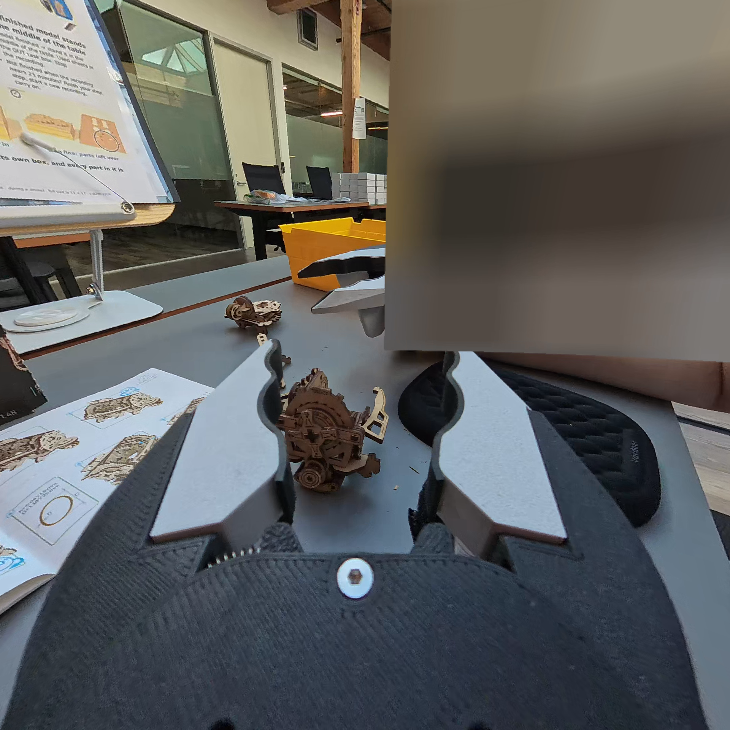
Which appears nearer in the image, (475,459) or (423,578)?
(423,578)

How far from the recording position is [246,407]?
0.09m

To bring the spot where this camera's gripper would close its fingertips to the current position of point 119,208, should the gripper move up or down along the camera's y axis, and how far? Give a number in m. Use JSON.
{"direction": "up", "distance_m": 0.167}

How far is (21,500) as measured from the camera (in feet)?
0.59

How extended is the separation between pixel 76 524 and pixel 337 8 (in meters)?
7.15

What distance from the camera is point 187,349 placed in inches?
14.12

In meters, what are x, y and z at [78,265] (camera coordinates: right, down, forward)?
(-3.384, -1.168, 3.613)

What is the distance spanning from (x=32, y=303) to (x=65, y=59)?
1.04 m

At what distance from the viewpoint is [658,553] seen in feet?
0.56

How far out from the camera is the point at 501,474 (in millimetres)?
71

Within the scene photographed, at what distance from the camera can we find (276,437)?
0.266 feet

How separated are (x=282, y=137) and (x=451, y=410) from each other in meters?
5.96

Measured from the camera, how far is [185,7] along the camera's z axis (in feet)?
10.85

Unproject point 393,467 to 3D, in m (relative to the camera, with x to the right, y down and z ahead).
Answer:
(0.020, 0.073, 0.218)

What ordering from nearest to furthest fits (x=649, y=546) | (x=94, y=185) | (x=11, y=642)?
(x=11, y=642), (x=649, y=546), (x=94, y=185)

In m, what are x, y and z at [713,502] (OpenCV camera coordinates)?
(1.188, 0.469, 1.045)

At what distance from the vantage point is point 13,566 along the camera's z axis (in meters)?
0.15

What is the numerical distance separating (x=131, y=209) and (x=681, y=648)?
510mm

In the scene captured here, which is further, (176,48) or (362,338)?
(176,48)

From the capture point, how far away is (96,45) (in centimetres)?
35.0

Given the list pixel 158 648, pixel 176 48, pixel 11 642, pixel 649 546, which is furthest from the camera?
pixel 176 48

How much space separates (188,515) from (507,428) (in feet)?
0.26

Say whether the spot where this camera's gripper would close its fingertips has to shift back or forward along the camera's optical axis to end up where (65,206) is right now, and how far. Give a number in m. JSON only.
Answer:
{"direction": "forward", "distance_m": 0.165}

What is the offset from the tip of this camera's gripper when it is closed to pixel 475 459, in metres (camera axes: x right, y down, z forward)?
(0.028, 0.037, -0.078)

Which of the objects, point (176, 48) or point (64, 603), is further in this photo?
point (176, 48)

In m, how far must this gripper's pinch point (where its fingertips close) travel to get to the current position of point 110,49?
0.51

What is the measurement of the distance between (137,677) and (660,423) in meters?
0.36
